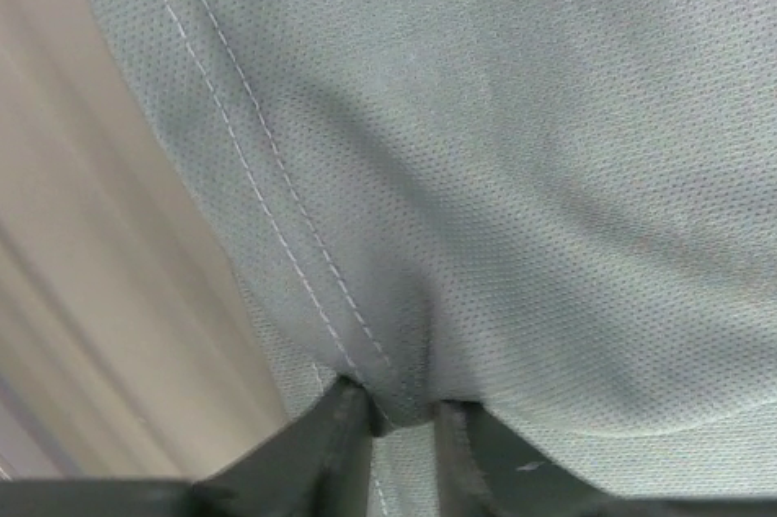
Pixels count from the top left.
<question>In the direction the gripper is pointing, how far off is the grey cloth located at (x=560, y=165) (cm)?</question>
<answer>1.2</answer>
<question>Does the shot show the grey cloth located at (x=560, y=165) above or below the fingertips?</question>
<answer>above</answer>
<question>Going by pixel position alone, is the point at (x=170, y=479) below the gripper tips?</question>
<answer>yes</answer>
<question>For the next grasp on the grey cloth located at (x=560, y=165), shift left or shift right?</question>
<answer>right</answer>
